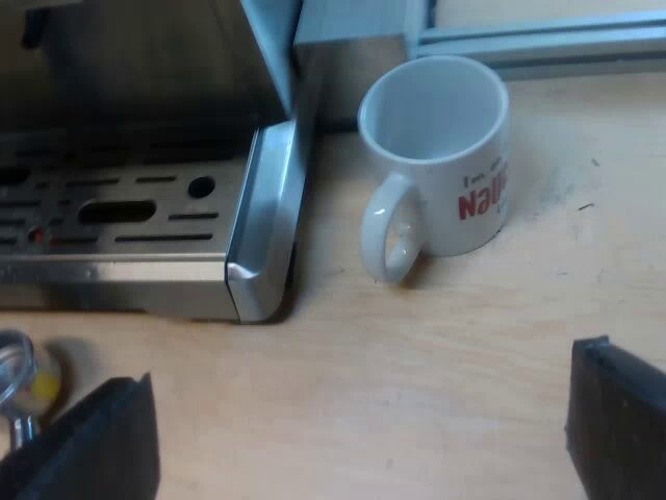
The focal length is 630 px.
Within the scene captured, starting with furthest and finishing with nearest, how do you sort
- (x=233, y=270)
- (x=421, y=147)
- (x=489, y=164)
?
1. (x=421, y=147)
2. (x=233, y=270)
3. (x=489, y=164)

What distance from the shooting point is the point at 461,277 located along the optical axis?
0.396 metres

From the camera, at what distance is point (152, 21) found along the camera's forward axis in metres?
0.382

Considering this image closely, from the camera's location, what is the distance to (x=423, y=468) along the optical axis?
1.121ft

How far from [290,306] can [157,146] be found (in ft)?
0.479

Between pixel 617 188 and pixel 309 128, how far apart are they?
210 mm

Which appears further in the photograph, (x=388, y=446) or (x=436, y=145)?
(x=436, y=145)

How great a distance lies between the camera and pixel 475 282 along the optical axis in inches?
15.47

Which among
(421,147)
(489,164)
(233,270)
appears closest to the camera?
(489,164)

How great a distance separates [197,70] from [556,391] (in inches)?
11.47

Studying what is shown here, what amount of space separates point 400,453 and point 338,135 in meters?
0.245

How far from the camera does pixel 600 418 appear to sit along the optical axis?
3.87 inches

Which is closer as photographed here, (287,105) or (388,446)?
(388,446)

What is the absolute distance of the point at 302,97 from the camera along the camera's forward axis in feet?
1.465

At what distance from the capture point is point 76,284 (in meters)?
0.403

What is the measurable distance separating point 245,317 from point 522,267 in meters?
0.175

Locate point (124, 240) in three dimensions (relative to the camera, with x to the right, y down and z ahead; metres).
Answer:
(-0.136, -0.013, 0.400)

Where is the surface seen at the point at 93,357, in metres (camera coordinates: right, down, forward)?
(-0.165, 0.064, 0.424)

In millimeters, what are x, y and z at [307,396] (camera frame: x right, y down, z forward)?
(-21, 80, 377)

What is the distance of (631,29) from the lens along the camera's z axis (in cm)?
44.4

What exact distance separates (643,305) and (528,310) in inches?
2.46

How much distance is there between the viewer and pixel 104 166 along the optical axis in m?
0.440

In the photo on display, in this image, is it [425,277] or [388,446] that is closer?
[388,446]
